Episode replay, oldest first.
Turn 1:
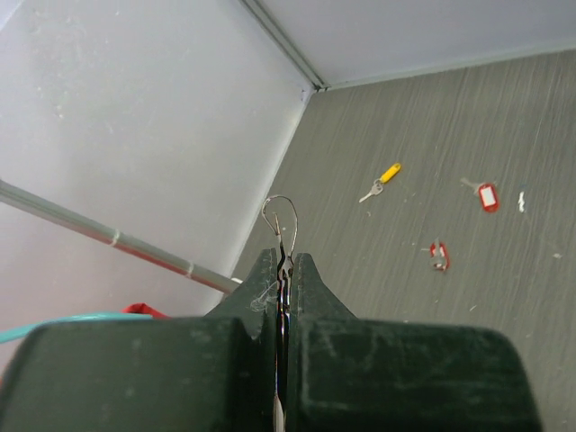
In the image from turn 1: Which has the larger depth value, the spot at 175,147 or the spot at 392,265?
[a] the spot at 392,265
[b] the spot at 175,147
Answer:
[b]
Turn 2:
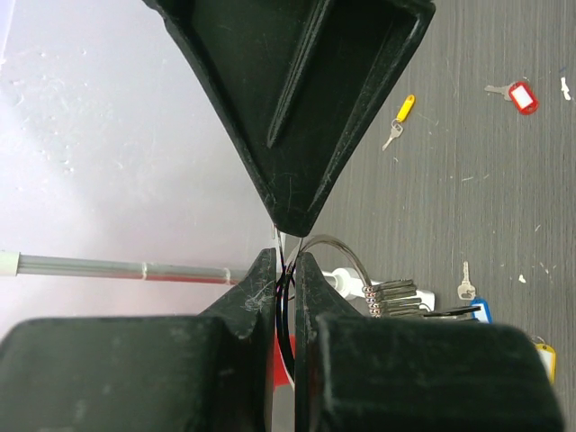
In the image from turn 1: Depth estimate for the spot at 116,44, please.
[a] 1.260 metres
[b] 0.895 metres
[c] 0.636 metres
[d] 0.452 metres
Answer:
[c]
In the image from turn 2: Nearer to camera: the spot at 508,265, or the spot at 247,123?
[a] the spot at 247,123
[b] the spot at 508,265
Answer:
[a]
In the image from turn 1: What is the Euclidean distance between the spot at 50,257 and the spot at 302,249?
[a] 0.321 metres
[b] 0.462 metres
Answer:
[b]
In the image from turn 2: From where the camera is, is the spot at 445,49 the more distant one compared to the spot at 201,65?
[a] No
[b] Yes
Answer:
[b]
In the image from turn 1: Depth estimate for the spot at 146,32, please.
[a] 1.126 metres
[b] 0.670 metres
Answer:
[b]
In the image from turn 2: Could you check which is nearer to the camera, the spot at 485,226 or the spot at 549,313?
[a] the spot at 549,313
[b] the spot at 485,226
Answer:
[a]
